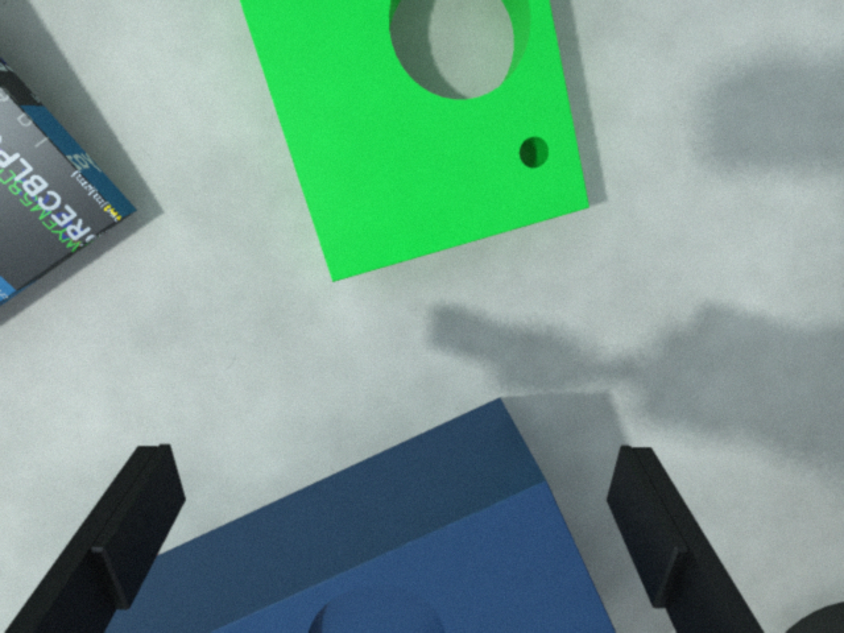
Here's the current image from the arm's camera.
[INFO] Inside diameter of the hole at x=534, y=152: 0.011 m
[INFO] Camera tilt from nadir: 14 degrees
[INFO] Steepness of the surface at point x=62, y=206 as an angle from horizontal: 10 degrees
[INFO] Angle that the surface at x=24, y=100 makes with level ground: 89 degrees
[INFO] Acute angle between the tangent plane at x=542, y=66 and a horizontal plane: 0 degrees
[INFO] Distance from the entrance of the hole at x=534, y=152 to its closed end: 0.016 m
